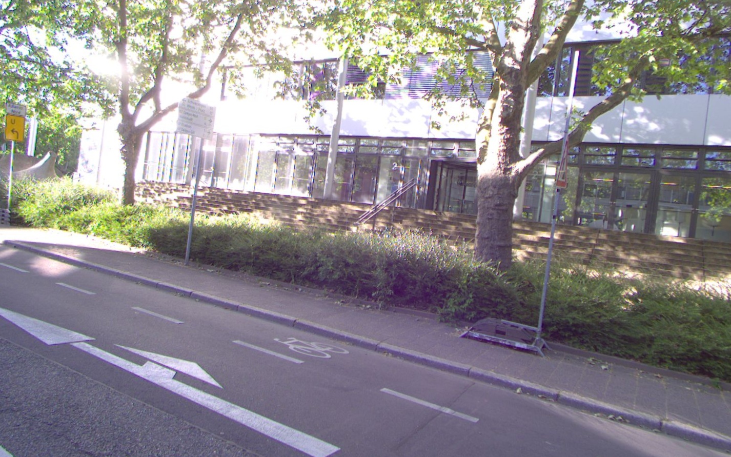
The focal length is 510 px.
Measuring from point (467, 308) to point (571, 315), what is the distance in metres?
1.52

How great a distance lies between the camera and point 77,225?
44.3 ft

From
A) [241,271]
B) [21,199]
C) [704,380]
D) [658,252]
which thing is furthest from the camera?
[21,199]

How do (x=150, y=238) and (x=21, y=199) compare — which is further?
(x=21, y=199)

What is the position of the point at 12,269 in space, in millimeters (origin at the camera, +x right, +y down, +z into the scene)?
(-6108, 688, 8438)

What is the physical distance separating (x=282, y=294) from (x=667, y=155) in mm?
20094

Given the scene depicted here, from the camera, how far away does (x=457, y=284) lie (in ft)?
27.5

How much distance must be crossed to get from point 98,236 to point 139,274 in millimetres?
4539

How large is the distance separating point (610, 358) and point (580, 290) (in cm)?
119

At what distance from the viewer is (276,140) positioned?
2694 cm

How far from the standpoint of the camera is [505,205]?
8686 mm

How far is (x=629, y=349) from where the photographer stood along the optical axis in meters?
7.36

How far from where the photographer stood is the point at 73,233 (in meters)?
13.6

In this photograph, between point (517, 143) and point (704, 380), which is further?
point (517, 143)

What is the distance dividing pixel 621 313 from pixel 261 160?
75.3 feet

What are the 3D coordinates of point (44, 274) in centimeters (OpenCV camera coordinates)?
(-552, 77, 842)

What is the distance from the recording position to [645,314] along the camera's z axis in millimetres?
8234

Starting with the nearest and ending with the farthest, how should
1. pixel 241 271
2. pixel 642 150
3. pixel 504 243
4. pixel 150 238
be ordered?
1. pixel 504 243
2. pixel 241 271
3. pixel 150 238
4. pixel 642 150

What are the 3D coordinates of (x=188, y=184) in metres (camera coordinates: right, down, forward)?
(-8.67, -2.05, 24.31)

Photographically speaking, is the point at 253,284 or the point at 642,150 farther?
the point at 642,150

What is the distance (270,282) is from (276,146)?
17831mm

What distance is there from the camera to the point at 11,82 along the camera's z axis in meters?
19.2

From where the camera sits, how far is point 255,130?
27.4 m
